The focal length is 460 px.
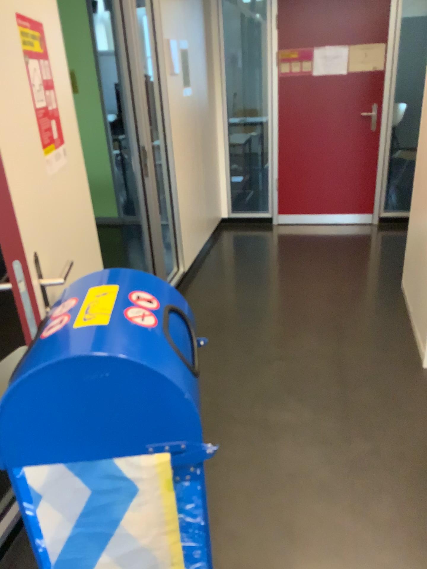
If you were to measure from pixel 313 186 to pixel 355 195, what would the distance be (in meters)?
0.42

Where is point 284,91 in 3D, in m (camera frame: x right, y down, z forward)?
(0.68, -1.75, 4.35)

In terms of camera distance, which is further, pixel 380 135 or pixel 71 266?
pixel 380 135

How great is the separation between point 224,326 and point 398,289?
129 cm

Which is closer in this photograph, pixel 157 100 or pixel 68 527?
pixel 68 527

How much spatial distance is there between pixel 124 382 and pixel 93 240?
3.99 feet

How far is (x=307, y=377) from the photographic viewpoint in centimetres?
244

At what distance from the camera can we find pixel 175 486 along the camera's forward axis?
0.92 m

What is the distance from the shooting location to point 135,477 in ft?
2.95

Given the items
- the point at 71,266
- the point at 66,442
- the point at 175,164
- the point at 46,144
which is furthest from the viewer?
the point at 175,164

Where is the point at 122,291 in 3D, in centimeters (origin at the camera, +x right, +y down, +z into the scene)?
(-20, 3, 101)

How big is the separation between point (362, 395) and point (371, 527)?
0.73 meters

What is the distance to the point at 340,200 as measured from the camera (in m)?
4.65

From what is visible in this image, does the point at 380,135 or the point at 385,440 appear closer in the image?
the point at 385,440

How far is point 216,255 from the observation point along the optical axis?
13.6 ft

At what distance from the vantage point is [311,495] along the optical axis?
5.78 ft

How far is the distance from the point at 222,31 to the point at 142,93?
187cm

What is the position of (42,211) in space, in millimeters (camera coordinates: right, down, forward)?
(-449, -177, 1224)

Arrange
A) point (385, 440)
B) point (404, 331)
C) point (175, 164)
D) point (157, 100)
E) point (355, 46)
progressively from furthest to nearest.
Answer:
point (355, 46), point (175, 164), point (157, 100), point (404, 331), point (385, 440)

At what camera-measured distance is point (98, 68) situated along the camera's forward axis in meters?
4.67

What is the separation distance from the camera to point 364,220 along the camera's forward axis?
466 cm

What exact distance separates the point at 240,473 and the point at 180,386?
1217 millimetres

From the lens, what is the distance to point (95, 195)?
16.3 ft
